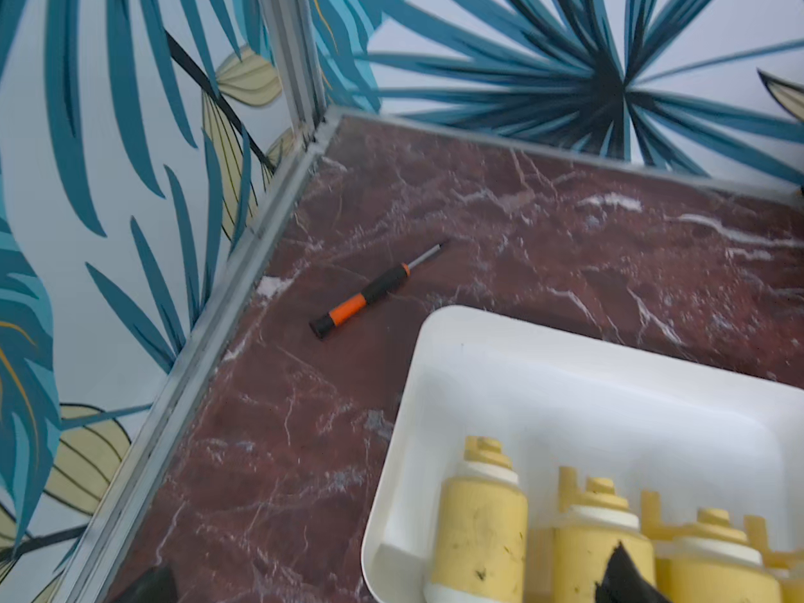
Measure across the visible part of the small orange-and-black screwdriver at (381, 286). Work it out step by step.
Actual size ~ 13.5 cm
Edge pixels: (314, 332), (442, 246)
Apparent size = sqrt((442 - 314)**2 + (332 - 246)**2) = 154 px
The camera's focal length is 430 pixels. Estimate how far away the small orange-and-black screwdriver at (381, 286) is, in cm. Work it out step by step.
Distance = focal length * actual size / apparent size = 430 * 13.5 / 154 = 37.7 cm
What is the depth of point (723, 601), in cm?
19.4
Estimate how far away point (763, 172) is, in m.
0.41
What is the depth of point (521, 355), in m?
0.34
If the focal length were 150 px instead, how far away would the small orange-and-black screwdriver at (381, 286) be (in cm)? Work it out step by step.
Distance = focal length * actual size / apparent size = 150 * 13.5 / 154 = 13.1 cm
